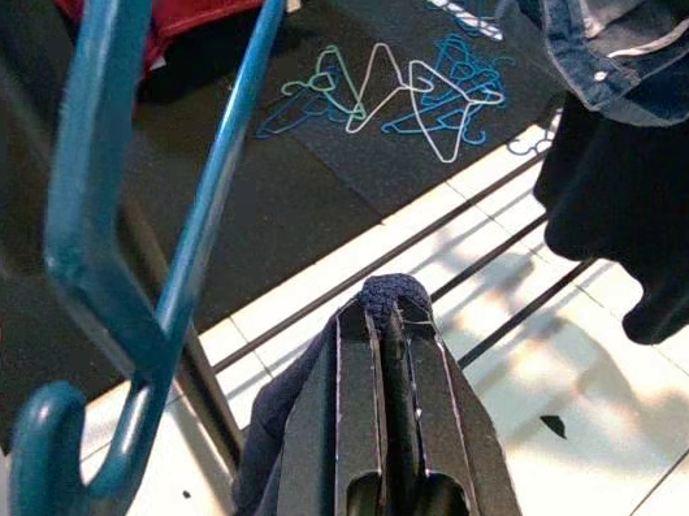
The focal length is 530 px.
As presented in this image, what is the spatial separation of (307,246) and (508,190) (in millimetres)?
461

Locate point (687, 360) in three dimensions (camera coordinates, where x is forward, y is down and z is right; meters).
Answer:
(0.920, 0.181, 0.605)

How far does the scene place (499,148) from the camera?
1229 mm

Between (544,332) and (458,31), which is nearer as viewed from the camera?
(544,332)

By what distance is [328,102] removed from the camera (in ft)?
4.399

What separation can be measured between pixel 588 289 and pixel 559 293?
0.057 metres

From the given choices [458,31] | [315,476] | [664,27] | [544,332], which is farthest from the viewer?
[458,31]

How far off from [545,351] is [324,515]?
95.0 centimetres

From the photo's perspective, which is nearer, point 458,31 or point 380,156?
point 380,156

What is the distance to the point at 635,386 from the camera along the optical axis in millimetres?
892

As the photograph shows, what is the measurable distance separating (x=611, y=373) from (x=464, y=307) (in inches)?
10.69

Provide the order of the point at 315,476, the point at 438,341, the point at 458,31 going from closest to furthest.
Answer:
the point at 315,476 < the point at 438,341 < the point at 458,31

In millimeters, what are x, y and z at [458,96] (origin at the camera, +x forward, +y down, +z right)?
(1339, -416, 296)

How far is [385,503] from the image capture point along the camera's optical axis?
75mm

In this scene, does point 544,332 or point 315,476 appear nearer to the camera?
point 315,476

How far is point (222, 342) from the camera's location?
37.48 inches

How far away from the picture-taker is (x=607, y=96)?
436 mm

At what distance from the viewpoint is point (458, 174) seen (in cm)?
118.3

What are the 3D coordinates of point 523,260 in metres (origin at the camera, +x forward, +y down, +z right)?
(1.043, 0.005, 0.358)

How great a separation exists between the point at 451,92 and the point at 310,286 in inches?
26.82

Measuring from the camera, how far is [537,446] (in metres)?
0.836

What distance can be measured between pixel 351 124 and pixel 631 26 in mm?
895

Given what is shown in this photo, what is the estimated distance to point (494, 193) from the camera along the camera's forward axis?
3.748 ft
